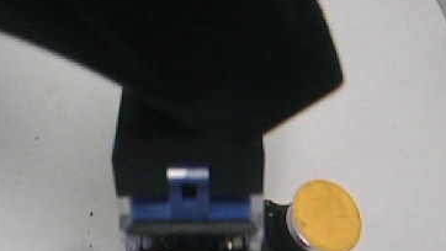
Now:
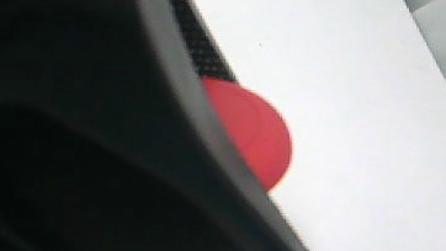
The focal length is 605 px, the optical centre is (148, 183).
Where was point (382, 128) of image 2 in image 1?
[363, 21]
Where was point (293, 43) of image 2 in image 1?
out of view
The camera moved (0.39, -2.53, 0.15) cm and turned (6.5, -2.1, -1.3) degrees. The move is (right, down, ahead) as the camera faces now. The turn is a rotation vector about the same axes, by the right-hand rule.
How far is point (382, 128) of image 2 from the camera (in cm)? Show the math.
Same point in image 1: (363, 21)
Lens distortion: small
Without the rotation = (363, 21) rotated by (-6.5, 2.1, 1.3) degrees = (386, 96)
Shift in y = 96 - 128 = -32 px
Pixels from centre = 96 - 183 = -87 px
Depth = (focal length * move down - pixels from centre * move ahead) / shift = (605 * (-2.53) - (-87) * 0.15) / (-32) = (-1530.65 - (-13.05)) / (-32) = -1517.6 / (-32) = 47.4 cm
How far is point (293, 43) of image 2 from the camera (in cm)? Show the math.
Same point in image 1: out of view, so can't triangulate
Estimated depth ≈ 48.7 cm
